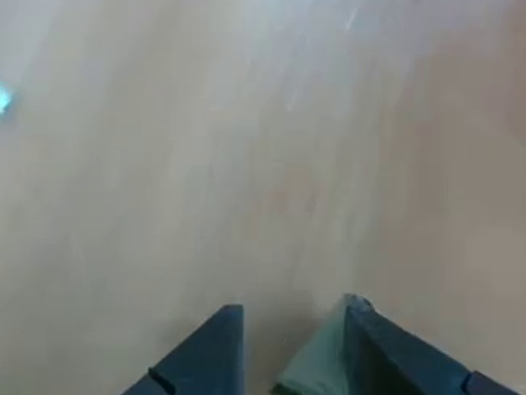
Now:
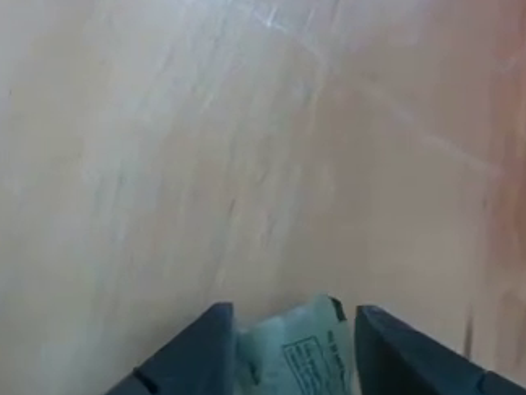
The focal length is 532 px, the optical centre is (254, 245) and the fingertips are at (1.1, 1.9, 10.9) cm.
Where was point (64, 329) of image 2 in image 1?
[158, 319]
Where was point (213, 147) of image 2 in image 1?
[294, 149]
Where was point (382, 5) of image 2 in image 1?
[460, 12]
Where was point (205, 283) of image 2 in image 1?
[285, 280]
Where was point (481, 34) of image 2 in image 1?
out of view
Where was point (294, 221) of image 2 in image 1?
[370, 223]
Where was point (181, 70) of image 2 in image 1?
[265, 73]
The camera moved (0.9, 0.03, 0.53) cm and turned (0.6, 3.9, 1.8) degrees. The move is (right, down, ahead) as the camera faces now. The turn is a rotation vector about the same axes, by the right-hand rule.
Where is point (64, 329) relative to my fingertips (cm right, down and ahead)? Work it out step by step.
In image 1: (158, 319)
Lens distortion: small
Without the rotation = (158, 319) rotated by (-0.6, -3.9, -1.8) degrees = (122, 329)
Shift in x = 122 - 64 = 58 px
Pixels from centre = 122 - 254 = -132 px
Depth = (focal length × move right - pixels from centre × move ahead) / shift = (532 × 0.9 - (-132) × 0.53) / 58 = (478.8 - (-69.96)) / 58 = 548.76 / 58 = 9.5 cm
Right of the camera = (x - centre x) × depth / focal length = (64 - 254) × 9.5 / 532 = -3.4 cm
Down from the camera = (y - centre y) × depth / focal length = (329 - 245) × 9.5 / 532 = 1.5 cm
Offset = (right, down, depth) - fingertips = (-3.4, 1.5, 9.5) - (1.1, 1.9, 10.9) = (-4.5, -0.4, -1.4) cm
Between the fingers? maybe
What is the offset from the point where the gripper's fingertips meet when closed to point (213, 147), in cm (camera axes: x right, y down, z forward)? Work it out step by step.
In image 1: (294, 149)
Lens distortion: small
Without the rotation = (294, 149) rotated by (-0.6, -3.9, -1.8) degrees = (255, 154)
Shift in x = 255 - 213 = 42 px
Pixels from centre = 255 - 254 = 1 px
Depth = (focal length × move right - pixels from centre × move ahead) / shift = (532 × 0.9 - 1 × 0.53) / 42 = (478.8 - 0.53) / 42 = 478.27 / 42 = 11.4 cm
Right of the camera = (x - centre x) × depth / focal length = (213 - 254) × 11.4 / 532 = -0.9 cm
Down from the camera = (y - centre y) × depth / focal length = (147 - 245) × 11.4 / 532 = -2.1 cm
Offset = (right, down, depth) - fingertips = (-0.9, -2.1, 11.4) - (1.1, 1.9, 10.9) = (-2.0, -4.0, 0.5) cm
Between the fingers? no
